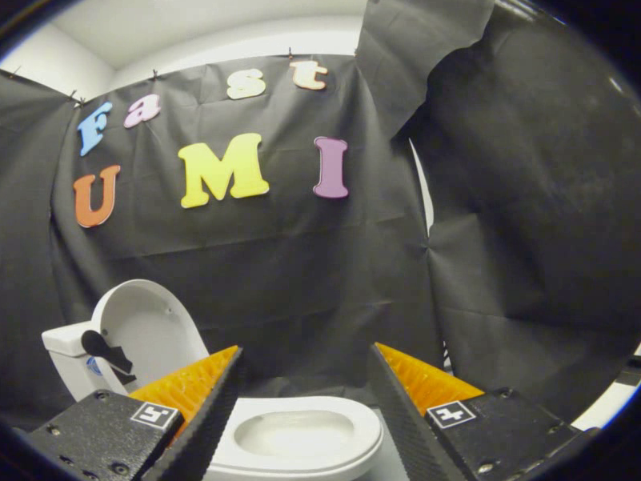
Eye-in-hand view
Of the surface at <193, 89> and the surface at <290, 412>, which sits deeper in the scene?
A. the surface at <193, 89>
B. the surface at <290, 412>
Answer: A.
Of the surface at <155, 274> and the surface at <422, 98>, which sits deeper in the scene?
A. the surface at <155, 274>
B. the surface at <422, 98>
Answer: A.
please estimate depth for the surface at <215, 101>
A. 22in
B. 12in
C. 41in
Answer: C.
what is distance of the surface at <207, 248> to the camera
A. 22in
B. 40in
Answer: B.
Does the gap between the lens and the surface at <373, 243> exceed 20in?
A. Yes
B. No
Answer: A.
